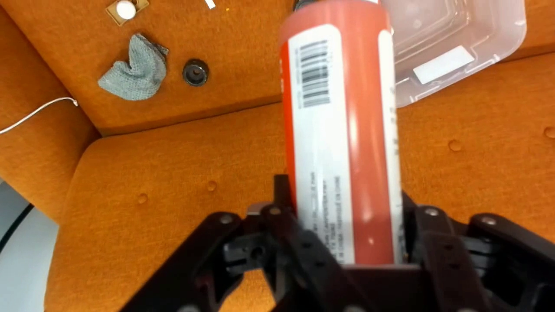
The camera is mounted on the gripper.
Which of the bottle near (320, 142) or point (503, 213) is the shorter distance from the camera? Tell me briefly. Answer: I'd say the bottle near (320, 142).
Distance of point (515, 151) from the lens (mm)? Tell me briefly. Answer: I'd say 602 mm.
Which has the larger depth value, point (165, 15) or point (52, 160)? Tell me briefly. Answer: Point (52, 160) is farther.
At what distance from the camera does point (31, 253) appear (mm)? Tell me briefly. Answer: Its depth is about 1049 mm.
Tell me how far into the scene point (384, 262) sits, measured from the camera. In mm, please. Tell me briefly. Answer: Somewhere near 123 mm.
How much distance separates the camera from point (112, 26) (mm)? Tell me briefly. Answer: Maybe 734 mm.
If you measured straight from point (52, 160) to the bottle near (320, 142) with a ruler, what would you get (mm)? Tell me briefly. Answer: approx 934 mm
